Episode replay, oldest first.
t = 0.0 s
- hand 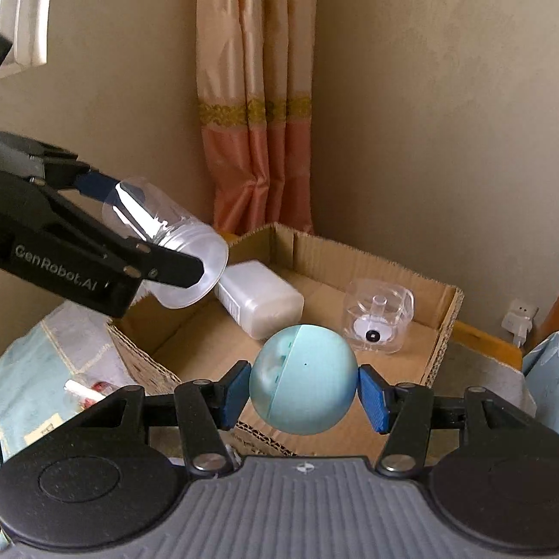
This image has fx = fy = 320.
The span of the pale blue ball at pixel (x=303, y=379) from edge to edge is 1.8 in.
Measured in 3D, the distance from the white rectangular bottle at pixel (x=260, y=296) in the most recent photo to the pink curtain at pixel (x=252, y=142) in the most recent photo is 17.1 in.
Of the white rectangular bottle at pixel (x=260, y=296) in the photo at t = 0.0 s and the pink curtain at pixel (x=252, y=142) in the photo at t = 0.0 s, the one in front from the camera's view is the white rectangular bottle.
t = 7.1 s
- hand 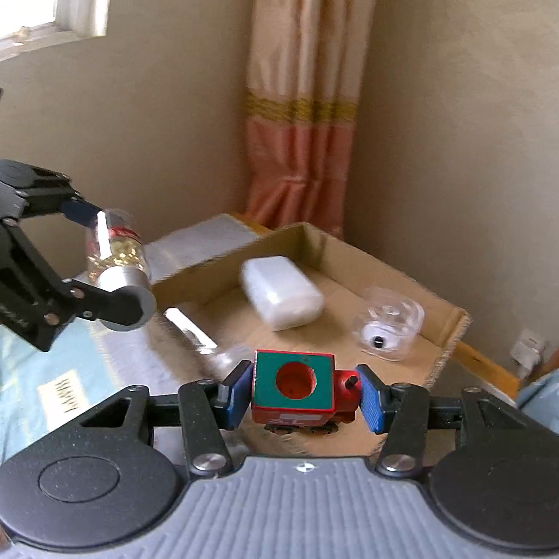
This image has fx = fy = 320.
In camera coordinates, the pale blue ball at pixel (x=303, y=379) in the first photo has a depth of 5.0 in.
